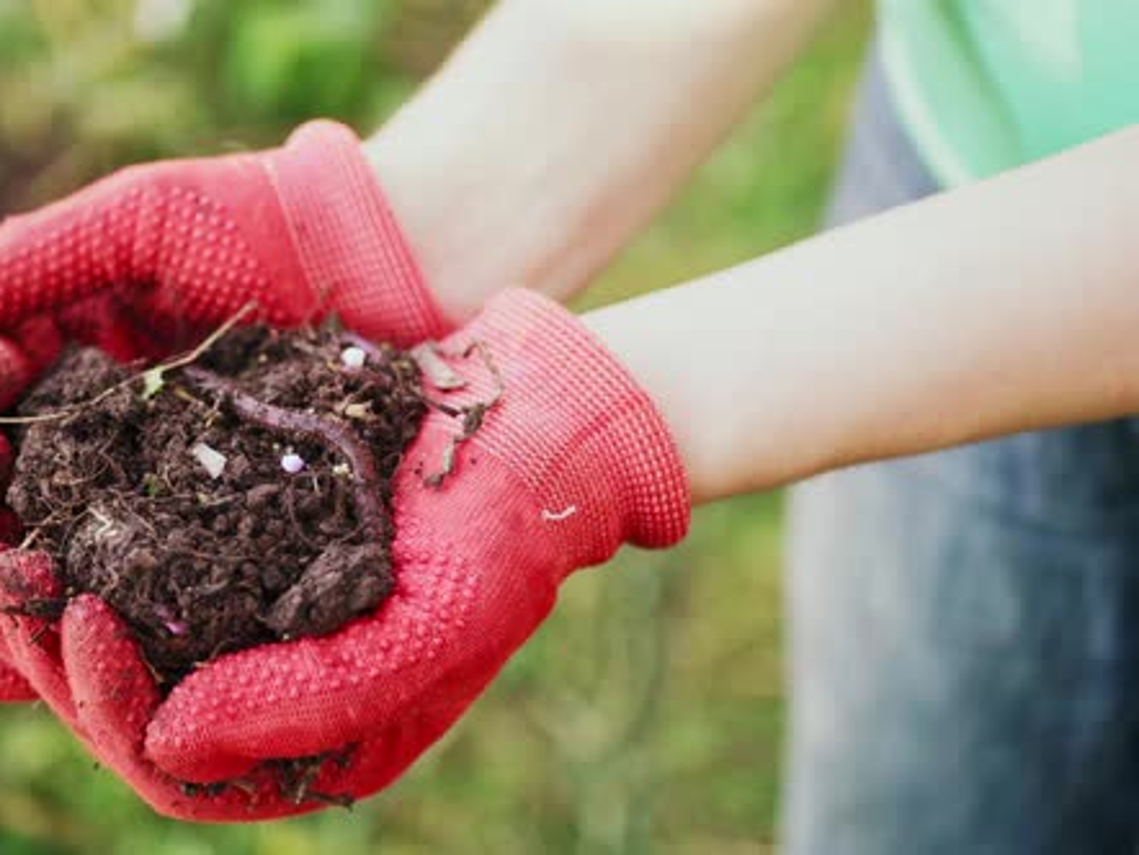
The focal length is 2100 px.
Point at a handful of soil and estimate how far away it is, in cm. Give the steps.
Location: (220, 485)
Edges: (24, 516), (400, 454)
Size in pixels = √((400 - 24)² + (516 - 454)²) = 381 px
Real size ≈ 11.9 cm
Distance = focal length · real size / size in pixels = 2100 · 11.9 / 381 = 65.6 cm
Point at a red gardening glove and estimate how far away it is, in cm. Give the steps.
Location: (434, 616)
Edges: (99, 755), (660, 421)
Size in pixels = √((660 - 99)² + (755 - 421)²) = 653 px
Real size ≈ 20.0 cm
Distance = focal length · real size / size in pixels = 2100 · 20.0 / 653 = 64.3 cm
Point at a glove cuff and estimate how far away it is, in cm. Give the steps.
Location: (578, 431)
Edges: (496, 300), (650, 547)
Size in pixels = √((650 - 496)² + (547 - 300)²) = 291 px
Real size ≈ 9.2 cm
Distance = focal length · real size / size in pixels = 2100 · 9.2 / 291 = 66.4 cm
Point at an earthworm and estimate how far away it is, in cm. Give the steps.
Location: (313, 433)
Edges: (186, 366), (387, 513)
Size in pixels = √((387 - 186)² + (513 - 366)²) = 249 px
Real size ≈ 7.8 cm
Distance = focal length · real size / size in pixels = 2100 · 7.8 / 249 = 65.8 cm
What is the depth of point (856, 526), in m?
0.854
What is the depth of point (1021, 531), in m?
0.803
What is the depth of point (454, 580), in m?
0.630
